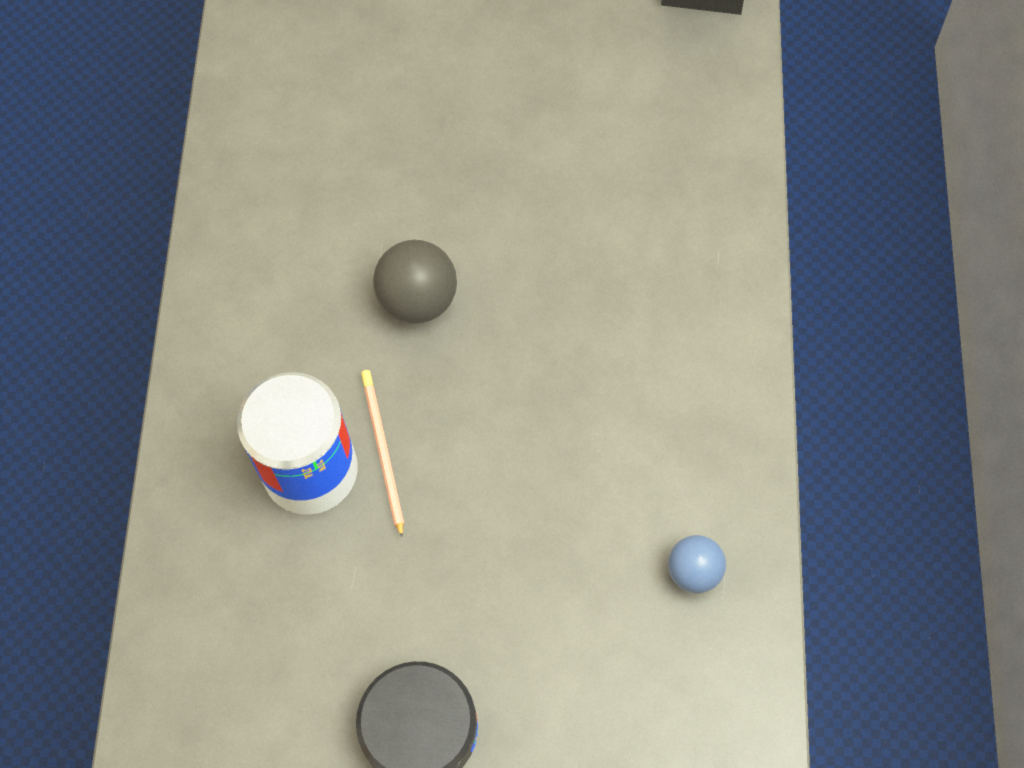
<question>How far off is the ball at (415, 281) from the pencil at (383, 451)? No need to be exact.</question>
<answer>134 mm.</answer>
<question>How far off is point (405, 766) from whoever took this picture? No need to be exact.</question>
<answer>1051 mm.</answer>
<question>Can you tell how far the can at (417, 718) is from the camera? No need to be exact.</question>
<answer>1064 mm.</answer>
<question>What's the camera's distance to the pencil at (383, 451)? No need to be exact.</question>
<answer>1176 mm.</answer>
